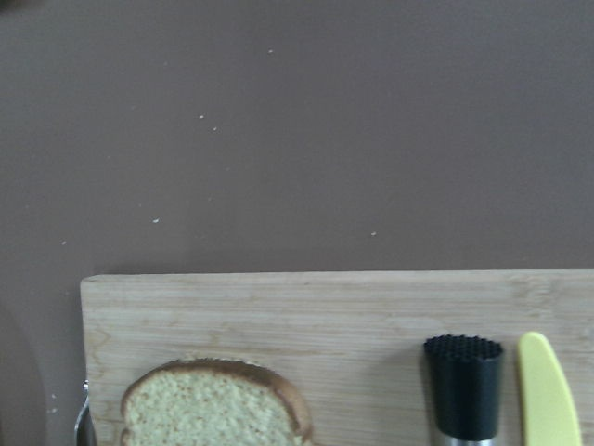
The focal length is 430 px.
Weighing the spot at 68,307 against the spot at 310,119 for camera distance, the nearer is the spot at 310,119.
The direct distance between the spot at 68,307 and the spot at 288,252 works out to 161 mm.
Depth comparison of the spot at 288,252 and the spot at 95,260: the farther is the spot at 95,260.
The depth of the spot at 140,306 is 252 mm.
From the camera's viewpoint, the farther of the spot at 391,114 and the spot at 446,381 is the spot at 391,114.
